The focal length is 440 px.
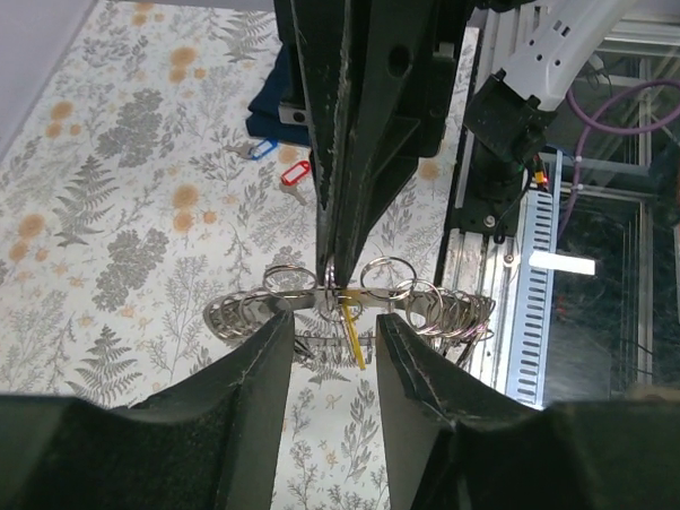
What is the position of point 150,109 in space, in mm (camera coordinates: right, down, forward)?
(-305, -235, 711)

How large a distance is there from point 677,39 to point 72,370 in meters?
0.96

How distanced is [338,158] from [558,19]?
0.38 meters

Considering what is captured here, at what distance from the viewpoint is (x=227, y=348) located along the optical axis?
539 millimetres

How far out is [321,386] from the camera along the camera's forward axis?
50.8 centimetres

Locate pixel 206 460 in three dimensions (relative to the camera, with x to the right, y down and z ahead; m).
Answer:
(-0.019, 0.028, 0.060)

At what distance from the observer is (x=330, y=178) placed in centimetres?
15.8

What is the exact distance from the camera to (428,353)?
0.339 feet

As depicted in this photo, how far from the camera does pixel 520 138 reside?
0.47 metres

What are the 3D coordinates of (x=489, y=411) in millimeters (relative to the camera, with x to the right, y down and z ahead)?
(24, 25, 68)

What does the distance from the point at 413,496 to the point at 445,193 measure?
53.9 cm

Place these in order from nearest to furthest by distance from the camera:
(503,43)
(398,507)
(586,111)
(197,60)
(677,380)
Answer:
(398,507) → (677,380) → (586,111) → (503,43) → (197,60)

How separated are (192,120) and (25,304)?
355mm

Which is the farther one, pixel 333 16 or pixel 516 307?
pixel 516 307

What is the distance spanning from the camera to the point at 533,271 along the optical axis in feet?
1.75

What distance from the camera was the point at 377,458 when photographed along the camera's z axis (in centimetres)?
47.1

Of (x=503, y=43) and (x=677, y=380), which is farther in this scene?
(x=503, y=43)

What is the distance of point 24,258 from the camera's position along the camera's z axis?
2.054 feet

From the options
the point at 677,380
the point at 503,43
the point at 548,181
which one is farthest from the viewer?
the point at 503,43

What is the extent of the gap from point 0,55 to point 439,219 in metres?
0.74

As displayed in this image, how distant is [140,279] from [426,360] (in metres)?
0.57

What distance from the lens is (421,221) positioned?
57.7 cm
